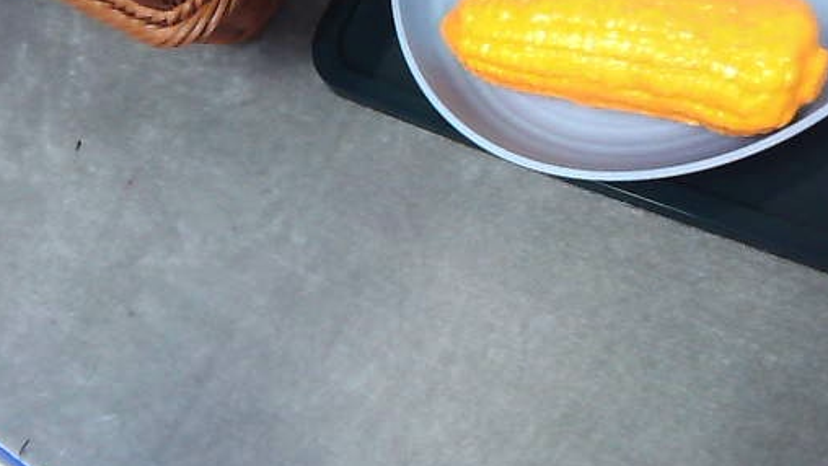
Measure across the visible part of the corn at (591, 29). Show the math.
Physical span: about 13.1 cm
Endpoints: (458, 3), (824, 76)
Apparent span = sqrt((824 - 458)^2 + (76 - 3)^2) = 373 px
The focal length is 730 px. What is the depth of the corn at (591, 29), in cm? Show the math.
Depth = focal length * physical span / apparent span = 730 * 13.1 / 373 = 25.6 cm
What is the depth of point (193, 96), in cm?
37.4
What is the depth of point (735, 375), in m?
0.260
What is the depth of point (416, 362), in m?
0.302
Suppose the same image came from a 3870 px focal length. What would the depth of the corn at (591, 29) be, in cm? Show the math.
Depth = focal length * physical span / apparent span = 3870 * 13.1 / 373 = 135.9 cm
